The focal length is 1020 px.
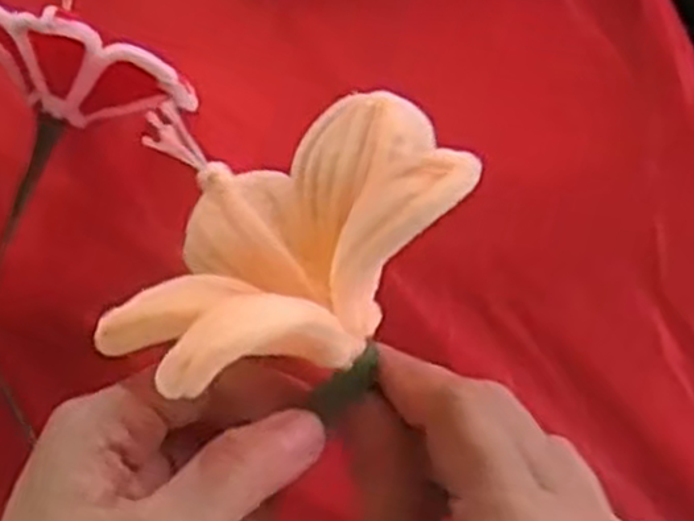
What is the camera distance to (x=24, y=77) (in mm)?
479

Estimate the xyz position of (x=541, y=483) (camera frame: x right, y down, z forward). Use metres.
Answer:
(0.050, 0.058, 0.266)

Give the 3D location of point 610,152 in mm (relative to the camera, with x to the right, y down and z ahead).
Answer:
(130, -53, 523)

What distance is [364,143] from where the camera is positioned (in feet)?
1.00

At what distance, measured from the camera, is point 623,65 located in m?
0.55

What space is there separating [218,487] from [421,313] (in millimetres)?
234

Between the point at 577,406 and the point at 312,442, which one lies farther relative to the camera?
the point at 577,406

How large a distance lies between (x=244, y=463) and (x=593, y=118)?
33.2 centimetres

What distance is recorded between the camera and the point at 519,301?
48.4 centimetres

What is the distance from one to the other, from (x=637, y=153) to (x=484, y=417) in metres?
0.29

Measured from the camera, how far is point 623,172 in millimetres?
515

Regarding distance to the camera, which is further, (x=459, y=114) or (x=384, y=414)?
(x=459, y=114)

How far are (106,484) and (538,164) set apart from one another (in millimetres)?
308

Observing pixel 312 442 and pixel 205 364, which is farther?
pixel 312 442

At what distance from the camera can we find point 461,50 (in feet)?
1.84

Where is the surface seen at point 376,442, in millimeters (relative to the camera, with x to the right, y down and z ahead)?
(9, 53, 296)

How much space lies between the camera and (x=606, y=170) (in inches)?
20.26

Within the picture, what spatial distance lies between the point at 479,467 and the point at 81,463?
107mm

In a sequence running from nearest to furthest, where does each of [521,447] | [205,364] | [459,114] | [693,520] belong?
1. [205,364]
2. [521,447]
3. [693,520]
4. [459,114]

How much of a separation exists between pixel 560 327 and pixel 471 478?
229mm

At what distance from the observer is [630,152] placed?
0.53 metres

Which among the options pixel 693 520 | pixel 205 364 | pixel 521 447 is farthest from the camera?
pixel 693 520

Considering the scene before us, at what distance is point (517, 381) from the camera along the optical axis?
47.4 centimetres
